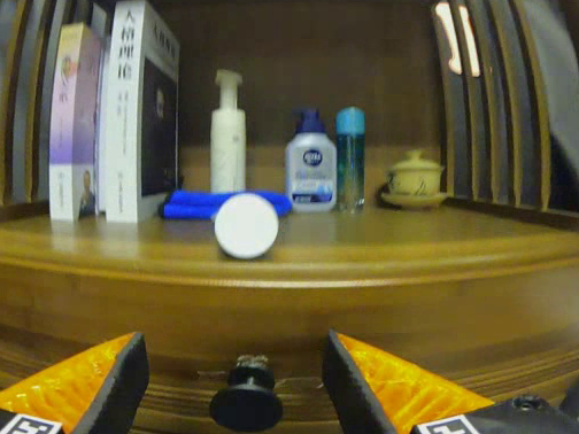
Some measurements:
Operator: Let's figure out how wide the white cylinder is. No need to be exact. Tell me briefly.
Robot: Roughly 4 cm.
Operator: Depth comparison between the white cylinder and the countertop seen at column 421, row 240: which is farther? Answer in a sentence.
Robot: I'd go with the countertop.
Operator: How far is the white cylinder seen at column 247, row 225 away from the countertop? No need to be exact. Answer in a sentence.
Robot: My estimate is 14 cm.
